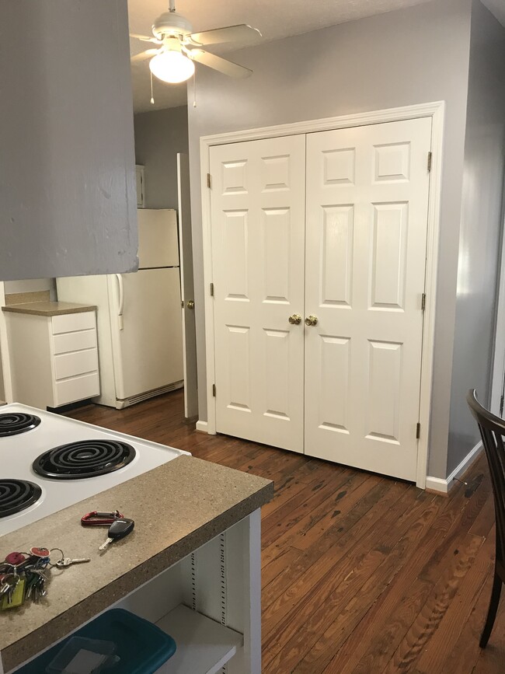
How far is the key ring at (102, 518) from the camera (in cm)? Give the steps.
Endpoints: (80, 519), (122, 518)
Real size ≈ 8.1 cm
Apparent size = √((122 - 80)² + (519 - 518)²) = 42 px
Focal length ≈ 550 px
Depth = focal length · real size / apparent size = 550 · 8.1 / 42 = 106.1 cm
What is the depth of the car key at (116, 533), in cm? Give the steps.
Endpoints: (99, 547), (134, 524)
Real size ≈ 7.6 cm
Apparent size = √((134 - 99)² + (547 - 524)²) = 42 px
Depth = focal length · real size / apparent size = 550 · 7.6 / 42 = 99.5 cm
